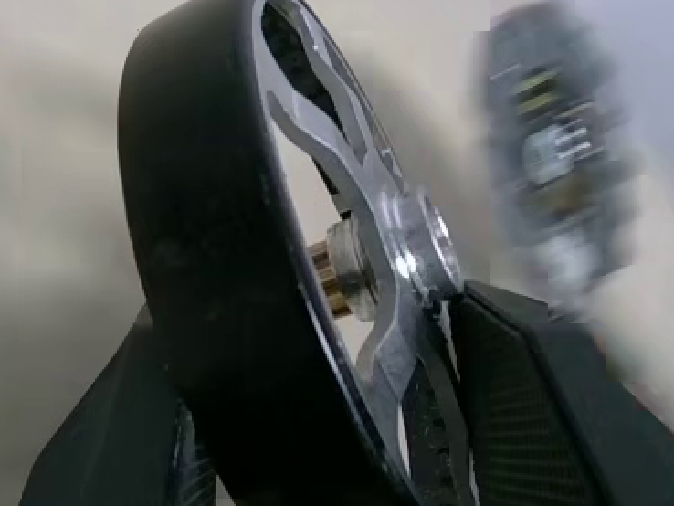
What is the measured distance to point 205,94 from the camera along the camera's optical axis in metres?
0.070

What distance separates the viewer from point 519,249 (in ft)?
0.655

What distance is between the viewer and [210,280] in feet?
0.215

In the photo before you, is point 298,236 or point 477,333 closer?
point 298,236

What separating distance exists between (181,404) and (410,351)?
3.3 cm

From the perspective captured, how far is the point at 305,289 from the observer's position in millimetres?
64

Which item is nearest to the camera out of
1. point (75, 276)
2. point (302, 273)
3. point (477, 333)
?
point (302, 273)

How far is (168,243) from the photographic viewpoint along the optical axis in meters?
0.067

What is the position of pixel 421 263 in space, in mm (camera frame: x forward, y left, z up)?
(100, -11, -1)

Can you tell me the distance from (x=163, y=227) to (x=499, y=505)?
4.8 centimetres

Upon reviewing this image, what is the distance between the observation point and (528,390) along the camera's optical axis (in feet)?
0.243

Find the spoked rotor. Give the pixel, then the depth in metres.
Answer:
(293, 293), 0.064 metres

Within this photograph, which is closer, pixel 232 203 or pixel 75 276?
pixel 232 203

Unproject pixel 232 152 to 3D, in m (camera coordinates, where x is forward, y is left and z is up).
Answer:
(0.067, 0.010, 0.009)

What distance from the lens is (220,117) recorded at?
0.069 meters

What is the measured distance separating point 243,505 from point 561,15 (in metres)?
0.191

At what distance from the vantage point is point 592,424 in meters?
0.066
